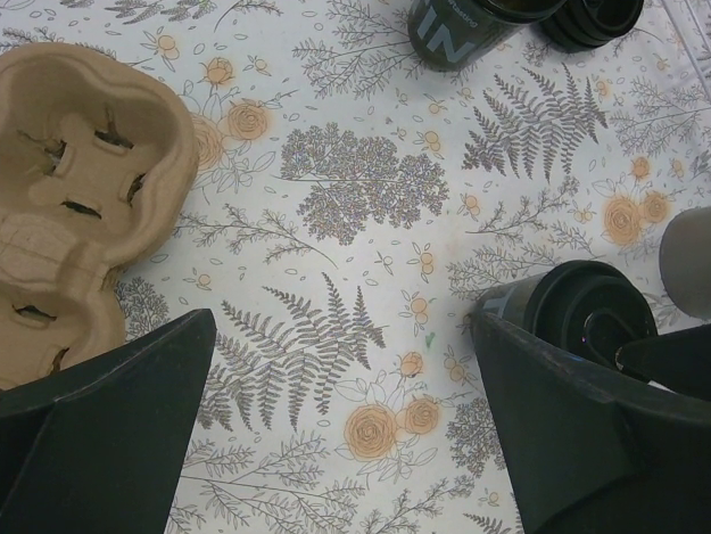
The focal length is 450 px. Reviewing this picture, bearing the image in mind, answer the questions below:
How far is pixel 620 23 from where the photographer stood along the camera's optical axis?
1.206ft

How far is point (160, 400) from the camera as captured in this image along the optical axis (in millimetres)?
109

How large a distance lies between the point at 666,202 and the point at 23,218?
500 mm

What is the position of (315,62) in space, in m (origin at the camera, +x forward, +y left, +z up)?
(0.332, 0.030, 0.153)

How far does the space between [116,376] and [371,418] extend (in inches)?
10.17

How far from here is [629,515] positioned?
71 millimetres

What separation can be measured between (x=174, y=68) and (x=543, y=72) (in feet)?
0.994

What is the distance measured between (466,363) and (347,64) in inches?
9.76

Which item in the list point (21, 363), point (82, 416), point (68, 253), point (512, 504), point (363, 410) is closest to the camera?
point (82, 416)

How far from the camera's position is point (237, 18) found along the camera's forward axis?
317mm

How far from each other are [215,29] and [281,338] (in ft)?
0.733

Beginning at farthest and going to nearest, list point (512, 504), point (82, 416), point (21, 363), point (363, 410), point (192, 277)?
point (512, 504), point (363, 410), point (192, 277), point (21, 363), point (82, 416)

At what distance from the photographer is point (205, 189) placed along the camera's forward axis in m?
0.303

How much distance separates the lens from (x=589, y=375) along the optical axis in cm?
9.1

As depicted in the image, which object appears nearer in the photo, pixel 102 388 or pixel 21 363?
pixel 102 388

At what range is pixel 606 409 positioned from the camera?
2.97 inches

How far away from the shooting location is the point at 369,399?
0.325 meters

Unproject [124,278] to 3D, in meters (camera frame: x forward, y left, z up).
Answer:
(0.284, 0.149, -0.007)

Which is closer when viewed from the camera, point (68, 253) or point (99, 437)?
point (99, 437)

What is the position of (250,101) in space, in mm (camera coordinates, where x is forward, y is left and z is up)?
(316, 75, 117)

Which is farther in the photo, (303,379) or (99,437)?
(303,379)

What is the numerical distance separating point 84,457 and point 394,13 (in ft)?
1.218

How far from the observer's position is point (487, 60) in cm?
37.5
